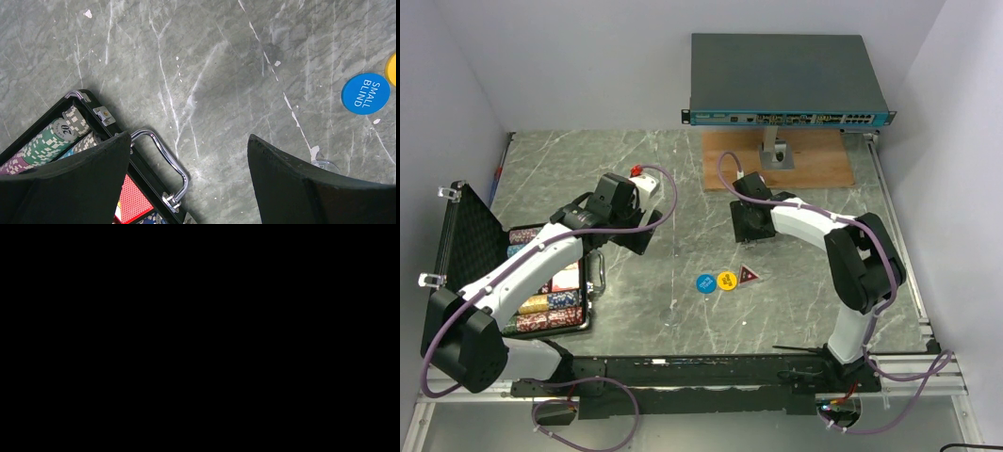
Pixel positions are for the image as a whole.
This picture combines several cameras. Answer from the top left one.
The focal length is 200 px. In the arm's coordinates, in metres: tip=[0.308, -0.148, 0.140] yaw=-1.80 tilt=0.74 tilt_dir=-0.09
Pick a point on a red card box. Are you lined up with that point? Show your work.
Red card box: pixel (132, 202)
Going straight down, the gripper lands at: (205, 112)
Gap right in the image ≈ -0.102 m
Gap up in the image ≈ -0.131 m
Image right, in the arm's axes = (cos(yaw), sin(yaw)) = (cos(-1.80), sin(-1.80)) = (-0.227, -0.974)
Image up, in the arm's axes = (-sin(yaw), cos(yaw)) = (0.974, -0.227)
Move = gap right × image right + gap up × image up = -0.102 × (-0.227, -0.974) + (-0.131) × (0.974, -0.227) = (-0.104, 0.129) m
Target = tip + move = (0.308, -0.148) + (-0.104, 0.129) = (0.204, -0.019) m
Length of the move = √((-0.104)² + 0.129²) = 0.166 m
Lined up (within 0.02 m)? 0.166 ≥ 0.02, so no
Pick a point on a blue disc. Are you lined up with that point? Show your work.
Blue disc: pixel (365, 93)
Going straight down, the gripper lands at: (205, 112)
Gap right in the image ≈ 0.193 m
Gap up in the image ≈ 0.028 m
Image right, in the arm's axes = (cos(yaw), sin(yaw)) = (cos(-1.80), sin(-1.80)) = (-0.227, -0.974)
Image up, in the arm's axes = (-sin(yaw), cos(yaw)) = (0.974, -0.227)
Move = gap right × image right + gap up × image up = 0.193 × (-0.227, -0.974) + 0.028 × (0.974, -0.227) = (-0.017, -0.194) m
Target = tip + move = (0.308, -0.148) + (-0.017, -0.194) = (0.291, -0.342) m
Length of the move = √((-0.017)² + (-0.194)²) = 0.195 m
Lined up (within 0.02 m)? 0.195 ≥ 0.02, so no
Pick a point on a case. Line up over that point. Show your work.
Case: pixel (144, 175)
Going straight down, the gripper lands at: (205, 112)
Gap right in the image ≈ -0.079 m
Gap up in the image ≈ -0.085 m
Image right, in the arm's axes = (cos(yaw), sin(yaw)) = (cos(-1.80), sin(-1.80)) = (-0.227, -0.974)
Image up, in the arm's axes = (-sin(yaw), cos(yaw)) = (0.974, -0.227)
Move = gap right × image right + gap up × image up = -0.079 × (-0.227, -0.974) + (-0.085) × (0.974, -0.227) = (-0.065, 0.096) m
Target = tip + move = (0.308, -0.148) + (-0.065, 0.096) = (0.243, -0.052) m
Length of the move = √((-0.065)² + 0.096²) = 0.116 m
Lined up before the move (within 0.02 m)? 0.116 ≥ 0.02, so no
